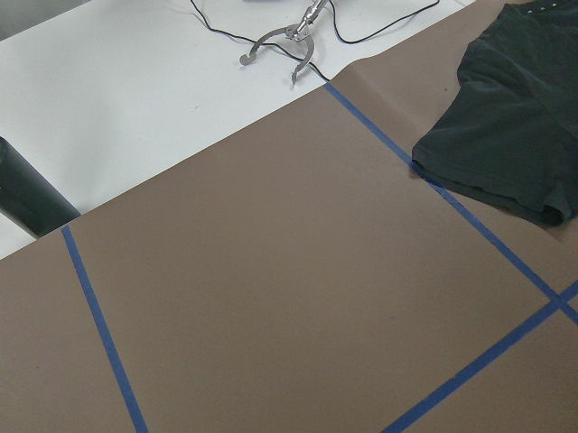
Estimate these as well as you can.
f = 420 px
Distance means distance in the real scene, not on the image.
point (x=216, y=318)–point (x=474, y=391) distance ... 0.260 m
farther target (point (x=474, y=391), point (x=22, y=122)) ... point (x=22, y=122)
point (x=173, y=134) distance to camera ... 0.733 m
